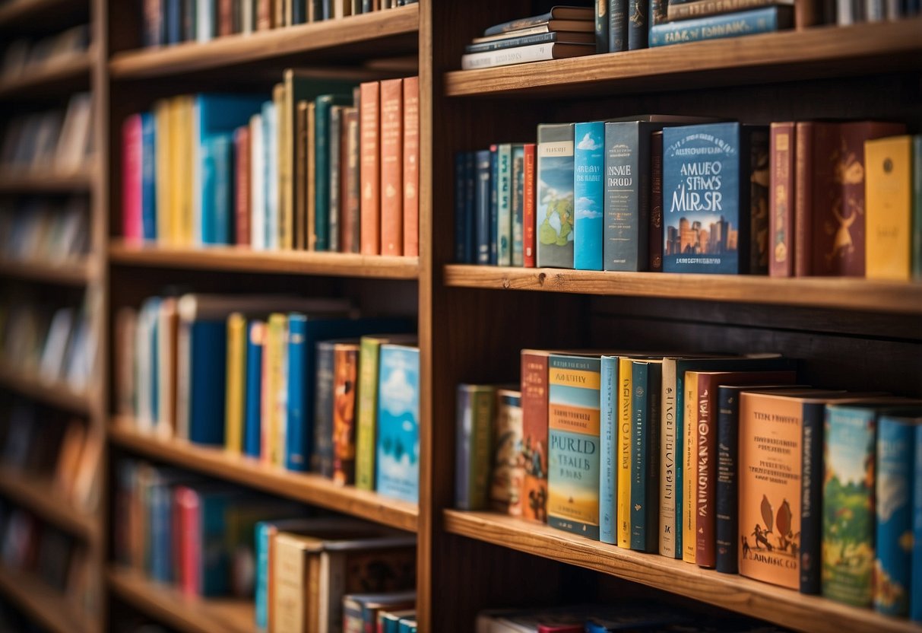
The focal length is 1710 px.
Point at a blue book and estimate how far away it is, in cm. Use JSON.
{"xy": [607, 450], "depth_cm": 204.2}
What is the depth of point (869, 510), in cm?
179.1
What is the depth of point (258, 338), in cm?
267.4
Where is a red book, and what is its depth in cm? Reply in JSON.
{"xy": [410, 167], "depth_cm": 228.5}
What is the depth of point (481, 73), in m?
2.169
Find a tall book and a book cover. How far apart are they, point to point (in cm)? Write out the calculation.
Tall book: pixel (555, 195), depth: about 210.6 cm
Book cover: pixel (574, 443), depth: about 209.5 cm
Offset in the image plane: about 30.5 cm
Depth offset = 210.6 - 209.5 = 1.1 cm
Distance = sqrt(offset in the image plane^2 + depth offset^2) = sqrt(30.5^2 + 1.1^2) = 30.5 cm
